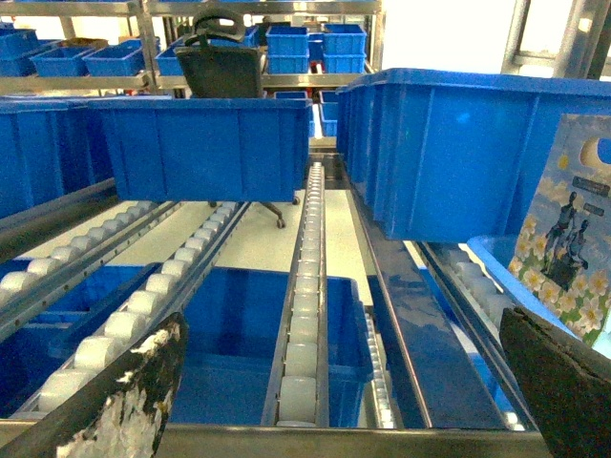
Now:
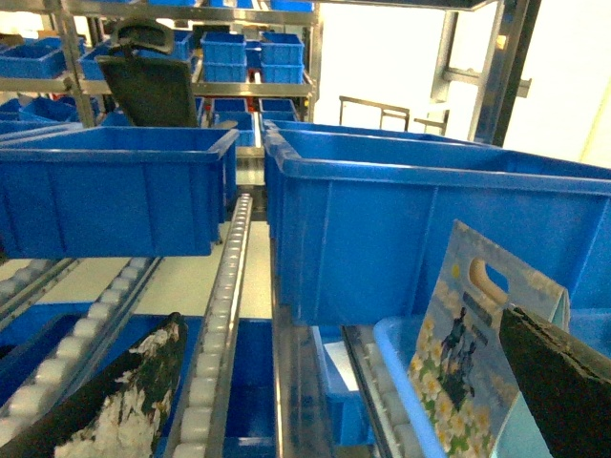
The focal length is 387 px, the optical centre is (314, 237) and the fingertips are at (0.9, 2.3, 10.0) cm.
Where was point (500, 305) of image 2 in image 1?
out of view
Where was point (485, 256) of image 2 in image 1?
[600, 132]
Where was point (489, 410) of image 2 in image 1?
[607, 271]
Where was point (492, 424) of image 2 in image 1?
[610, 283]
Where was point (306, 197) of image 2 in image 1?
[408, 104]
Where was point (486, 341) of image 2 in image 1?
[602, 211]
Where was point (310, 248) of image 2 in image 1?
[409, 158]
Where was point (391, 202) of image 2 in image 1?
[491, 112]
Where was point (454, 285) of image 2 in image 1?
[561, 176]
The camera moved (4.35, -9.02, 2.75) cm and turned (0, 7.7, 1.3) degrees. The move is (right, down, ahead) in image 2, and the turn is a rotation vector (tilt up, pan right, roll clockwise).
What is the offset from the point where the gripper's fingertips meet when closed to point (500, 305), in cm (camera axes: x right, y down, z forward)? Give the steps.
Same point in image 1: out of view, so can't triangulate
Estimated depth ≈ 24.4 cm
Right of the camera = (x − centre x) × depth / focal length = (500 − 314) × 24.4 / 387 = 11.7 cm
Down from the camera = (y − centre y) × depth / focal length = (305 − 237) × 24.4 / 387 = 4.3 cm
From the fingertips = (right, down, depth) − fingertips = (11.7, 4.3, 24.4) − (0.9, 2.3, 10.0) = (10.8, 2.0, 14.4) cm
Between the fingers? no
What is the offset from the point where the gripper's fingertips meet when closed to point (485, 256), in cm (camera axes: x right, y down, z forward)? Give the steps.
Same point in image 1: (600, 132)
Lens distortion: small
With the camera's turn undone = (600, 132) rotated by (0, -7.7, -1.3) degrees = (524, 135)
Disparity in y = 135 − 256 = -121 px
Pixels from centre = 135 − 237 = -102 px
Depth = (focal length × move down − pixels from centre × move ahead) / disparity = (387 × (-9.02) − (-102) × 2.75) / (-121) = (-3490.74 − (-280.5)) / (-121) = -3210.24 / (-121) = 26.5 cm
Right of the camera = (x − centre x) × depth / focal length = (485 − 314) × 26.5 / 387 = 11.7 cm
Down from the camera = (y − centre y) × depth / focal length = (256 − 237) × 26.5 / 387 = 1.3 cm
From the fingertips = (right, down, depth) − fingertips = (11.7, 1.3, 26.5) − (0.9, 2.3, 10.0) = (10.8, -1.0, 16.5) cm
Between the fingers? no
